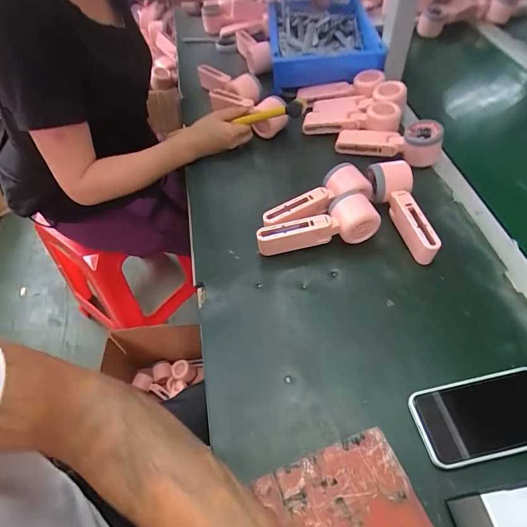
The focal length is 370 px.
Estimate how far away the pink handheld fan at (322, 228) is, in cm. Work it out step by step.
Endpoints: (257, 243), (378, 213)
Physical size ~ 17.6 cm
Apparent size = sqrt((378 - 257)**2 + (243 - 213)**2) = 125 px
Depth = focal length * physical size / apparent size = 370 * 17.6 / 125 = 52.1 cm
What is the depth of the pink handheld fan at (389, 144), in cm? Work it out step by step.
Endpoints: (335, 143), (442, 143)
Physical size ~ 17.8 cm
Apparent size = 442 - 335 = 107 px
Depth = focal length * physical size / apparent size = 370 * 17.8 / 107 = 61.6 cm
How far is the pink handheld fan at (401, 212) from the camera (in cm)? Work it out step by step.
Endpoints: (383, 162), (426, 265)
Physical size ~ 15.8 cm
Apparent size = sqrt((426 - 383)**2 + (265 - 162)**2) = 112 px
Depth = focal length * physical size / apparent size = 370 * 15.8 / 112 = 52.2 cm
